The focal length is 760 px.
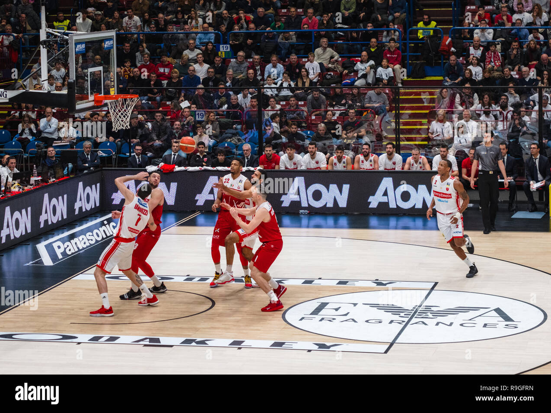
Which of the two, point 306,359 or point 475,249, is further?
point 475,249

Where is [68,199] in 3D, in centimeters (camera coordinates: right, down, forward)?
(-472, -15, 1729)

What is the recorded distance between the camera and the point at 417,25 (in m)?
24.1

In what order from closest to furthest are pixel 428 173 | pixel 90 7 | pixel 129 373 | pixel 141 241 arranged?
pixel 129 373, pixel 141 241, pixel 428 173, pixel 90 7

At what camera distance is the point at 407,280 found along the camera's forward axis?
41.1 feet

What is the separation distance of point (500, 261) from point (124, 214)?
6.90 meters

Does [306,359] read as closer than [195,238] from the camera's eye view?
Yes

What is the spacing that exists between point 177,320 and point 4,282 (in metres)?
3.76

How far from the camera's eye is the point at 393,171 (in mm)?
18113

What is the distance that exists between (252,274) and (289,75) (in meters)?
11.5

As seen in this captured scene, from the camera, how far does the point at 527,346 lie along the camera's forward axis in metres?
9.28

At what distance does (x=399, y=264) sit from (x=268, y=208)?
383cm

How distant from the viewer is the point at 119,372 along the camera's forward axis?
28.1 feet

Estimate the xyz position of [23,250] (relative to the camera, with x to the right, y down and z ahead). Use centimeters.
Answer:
(-496, 87, 1491)

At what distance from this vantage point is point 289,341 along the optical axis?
31.5ft

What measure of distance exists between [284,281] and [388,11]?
1289 centimetres

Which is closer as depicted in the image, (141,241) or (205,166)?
(141,241)

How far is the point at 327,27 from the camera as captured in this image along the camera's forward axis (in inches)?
902

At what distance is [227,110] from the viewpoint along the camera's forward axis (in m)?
19.0

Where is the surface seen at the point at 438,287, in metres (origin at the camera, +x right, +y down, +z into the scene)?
(2.58, 1.29, 12.01)

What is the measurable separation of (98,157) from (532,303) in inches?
463

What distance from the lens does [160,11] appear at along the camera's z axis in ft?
81.3

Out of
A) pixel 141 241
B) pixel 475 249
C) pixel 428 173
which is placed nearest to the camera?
pixel 141 241
